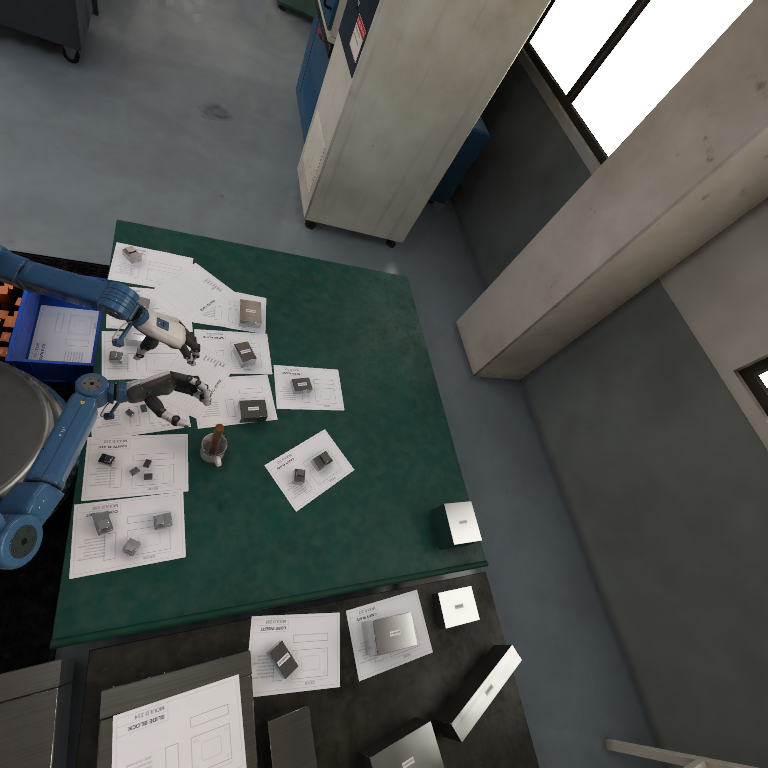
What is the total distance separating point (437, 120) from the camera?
7.137ft

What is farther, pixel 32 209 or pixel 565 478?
pixel 565 478

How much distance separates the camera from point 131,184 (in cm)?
221.0

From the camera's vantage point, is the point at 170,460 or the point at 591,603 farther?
the point at 591,603

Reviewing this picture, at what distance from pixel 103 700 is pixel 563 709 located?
177.4 cm

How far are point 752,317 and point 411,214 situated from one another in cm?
183.7

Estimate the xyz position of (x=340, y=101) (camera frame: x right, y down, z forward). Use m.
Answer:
(-0.217, -1.406, 2.080)

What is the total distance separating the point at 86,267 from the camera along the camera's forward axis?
1.868 m

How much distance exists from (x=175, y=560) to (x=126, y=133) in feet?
7.837

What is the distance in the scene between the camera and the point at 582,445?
2.348 meters

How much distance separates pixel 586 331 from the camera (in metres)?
2.364

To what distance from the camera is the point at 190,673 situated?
1.131 m

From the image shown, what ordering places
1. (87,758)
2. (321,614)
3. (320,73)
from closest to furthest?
(87,758) → (321,614) → (320,73)

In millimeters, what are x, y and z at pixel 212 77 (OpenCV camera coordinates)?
(-1231, -2200, 3000)

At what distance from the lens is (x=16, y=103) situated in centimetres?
215.0

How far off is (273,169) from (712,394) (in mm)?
2785

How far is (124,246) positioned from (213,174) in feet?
3.291

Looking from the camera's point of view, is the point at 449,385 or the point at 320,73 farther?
the point at 320,73

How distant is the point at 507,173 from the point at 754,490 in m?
2.427

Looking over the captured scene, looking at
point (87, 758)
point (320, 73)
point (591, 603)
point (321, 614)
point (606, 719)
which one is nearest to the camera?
point (87, 758)

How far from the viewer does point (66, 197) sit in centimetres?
200.4

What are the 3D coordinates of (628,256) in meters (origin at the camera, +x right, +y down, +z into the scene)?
(1.072, -0.559, 1.832)

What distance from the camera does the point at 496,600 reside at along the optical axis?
6.319 ft
